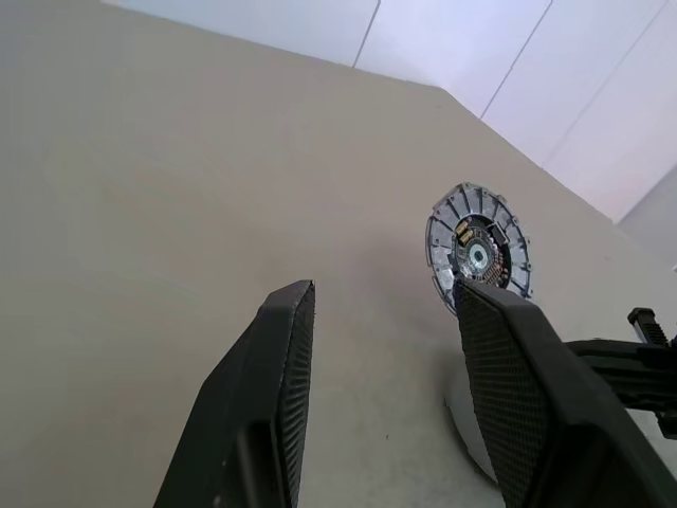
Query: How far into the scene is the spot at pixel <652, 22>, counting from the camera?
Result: It's 32.0 in away.
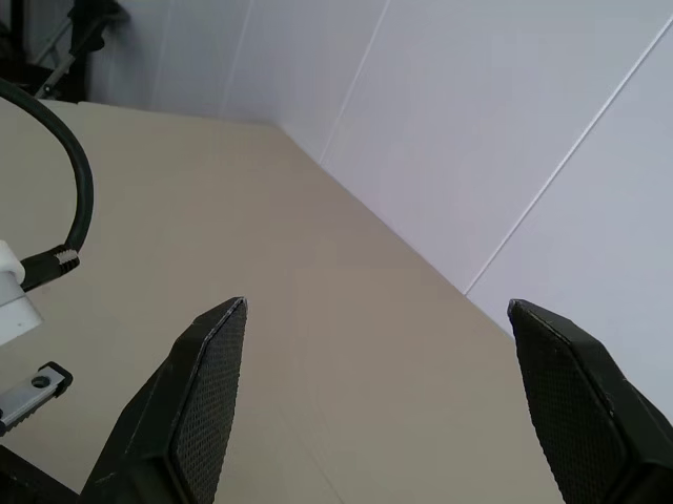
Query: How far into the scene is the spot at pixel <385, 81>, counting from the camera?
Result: It's 30.8 in away.
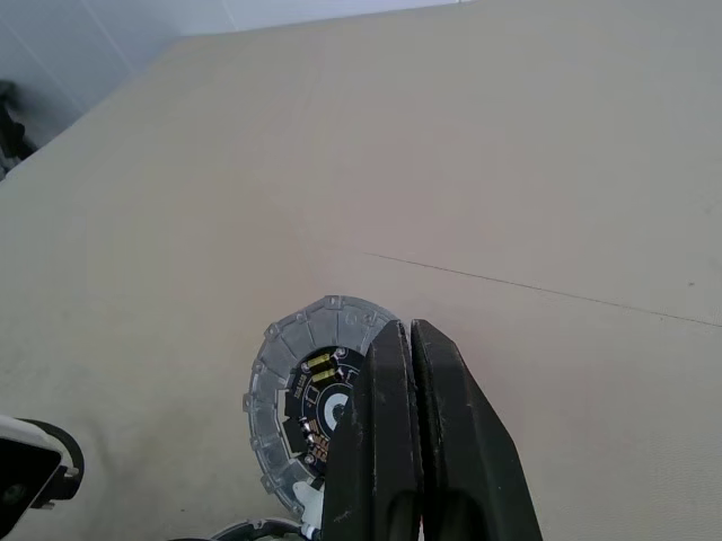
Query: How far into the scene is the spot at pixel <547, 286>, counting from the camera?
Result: It's 9.5 in away.
